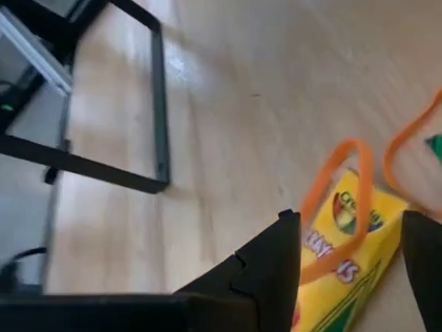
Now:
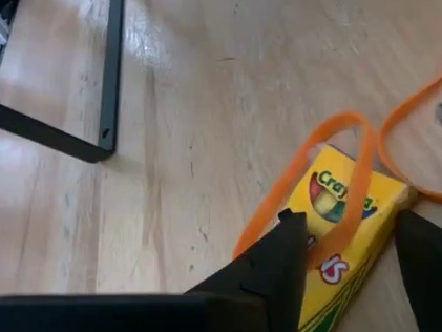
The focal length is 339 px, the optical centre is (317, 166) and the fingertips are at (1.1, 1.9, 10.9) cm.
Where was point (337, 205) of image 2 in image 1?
[353, 220]
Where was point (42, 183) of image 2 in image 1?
[115, 211]
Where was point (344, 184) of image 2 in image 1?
[357, 201]
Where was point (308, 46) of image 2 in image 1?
[320, 82]
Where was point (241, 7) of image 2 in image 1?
[262, 49]
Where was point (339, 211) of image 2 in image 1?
[354, 225]
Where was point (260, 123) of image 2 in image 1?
[286, 152]
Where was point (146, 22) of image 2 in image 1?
[184, 63]
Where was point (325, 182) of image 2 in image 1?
[345, 201]
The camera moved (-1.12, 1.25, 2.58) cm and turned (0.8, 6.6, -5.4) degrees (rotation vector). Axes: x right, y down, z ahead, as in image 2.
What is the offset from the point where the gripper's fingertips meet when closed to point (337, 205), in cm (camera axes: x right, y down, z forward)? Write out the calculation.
Match in image 1: (353, 220)
Lens distortion: small
With the camera's turn undone = (353, 220) rotated by (-0.8, -6.6, 5.4) degrees = (308, 226)
Disparity in x = 308 - 337 = -29 px
Pixels from centre = 308 - 317 = -9 px
Depth = (focal length * move right - pixels from centre * move ahead) / disparity = (339 * (-1.12) - (-9) * 2.58) / (-29) = (-379.68 - (-23.22)) / (-29) = -356.46 / (-29) = 12.3 cm
Right of the camera = (x - centre x) * depth / focal length = (337 - 317) * 12.3 / 339 = 0.7 cm
Down from the camera = (y - centre y) * depth / focal length = (205 - 166) * 12.3 / 339 = 1.4 cm
Offset = (right, down, depth) - fingertips = (0.7, 1.4, 12.3) - (1.1, 1.9, 10.9) = (-0.4, -0.5, 1.4) cm
Would the fingertips close on that exact spot? maybe
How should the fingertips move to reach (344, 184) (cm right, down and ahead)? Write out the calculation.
Match in image 1: (357, 201)
Lens distortion: small
With the camera's turn undone = (357, 201) rotated by (-0.8, -6.6, 5.4) degrees = (314, 207)
Disparity in x = 314 - 344 = -30 px
Pixels from centre = 314 - 317 = -3 px
Depth = (focal length * move right - pixels from centre * move ahead) / disparity = (339 * (-1.12) - (-3) * 2.58) / (-30) = (-379.68 - (-7.74)) / (-30) = -371.94 / (-30) = 12.4 cm
Right of the camera = (x - centre x) * depth / focal length = (344 - 317) * 12.4 / 339 = 1.0 cm
Down from the camera = (y - centre y) * depth / focal length = (184 - 166) * 12.4 / 339 = 0.7 cm
Offset = (right, down, depth) - fingertips = (1.0, 0.7, 12.4) - (1.1, 1.9, 10.9) = (-0.1, -1.2, 1.5) cm
Would the fingertips close on that exact spot? no
